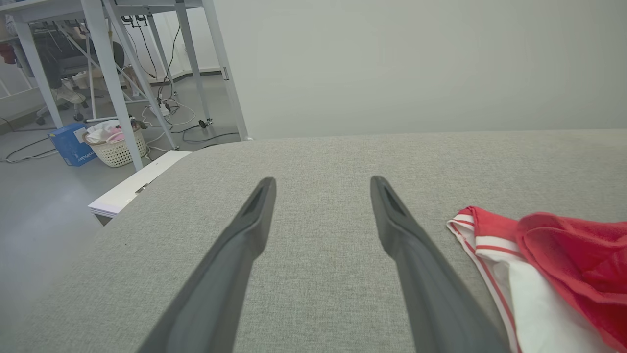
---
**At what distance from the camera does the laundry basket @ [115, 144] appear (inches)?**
It's 45.7 inches away.

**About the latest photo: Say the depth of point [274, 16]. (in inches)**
Looks like 22.0 inches.

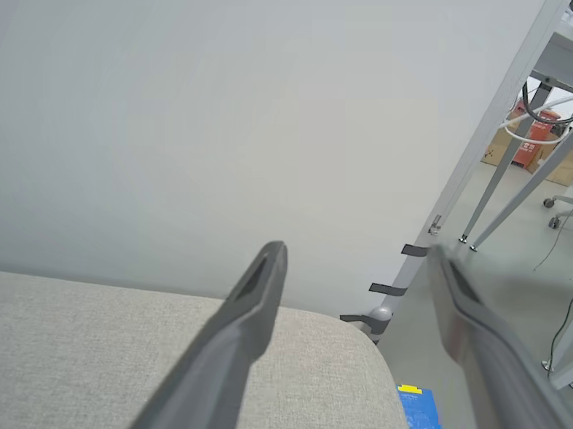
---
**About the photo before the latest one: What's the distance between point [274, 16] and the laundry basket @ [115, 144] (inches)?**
Somewhere around 43.5 inches.

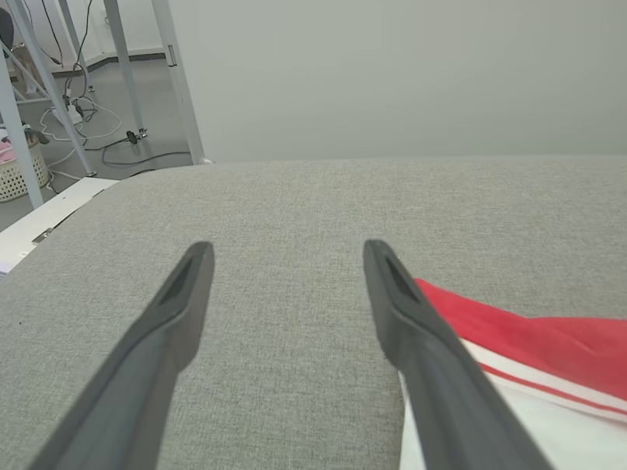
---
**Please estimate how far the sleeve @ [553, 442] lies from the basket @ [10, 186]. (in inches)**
The distance is about 59.6 inches.

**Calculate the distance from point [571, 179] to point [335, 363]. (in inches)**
roughly 11.7 inches

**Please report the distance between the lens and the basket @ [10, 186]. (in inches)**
Close to 45.7 inches.

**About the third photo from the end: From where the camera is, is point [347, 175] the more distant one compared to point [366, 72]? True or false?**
false

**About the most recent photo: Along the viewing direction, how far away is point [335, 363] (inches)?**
The depth is 8.7 inches.

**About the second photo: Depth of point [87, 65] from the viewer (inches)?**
I'd estimate 17.3 inches.

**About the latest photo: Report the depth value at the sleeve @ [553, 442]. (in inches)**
Roughly 7.0 inches.

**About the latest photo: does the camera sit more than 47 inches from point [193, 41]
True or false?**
false

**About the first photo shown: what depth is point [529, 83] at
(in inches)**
The depth is 21.6 inches.

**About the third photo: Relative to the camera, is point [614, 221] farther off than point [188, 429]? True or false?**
true

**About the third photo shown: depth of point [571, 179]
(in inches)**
I'd estimate 14.6 inches.

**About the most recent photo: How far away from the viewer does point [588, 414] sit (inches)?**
Estimated at 7.3 inches.

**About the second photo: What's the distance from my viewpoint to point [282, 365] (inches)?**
14.2 inches.

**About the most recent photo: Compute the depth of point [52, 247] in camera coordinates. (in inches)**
Point [52, 247] sits about 13.9 inches away.

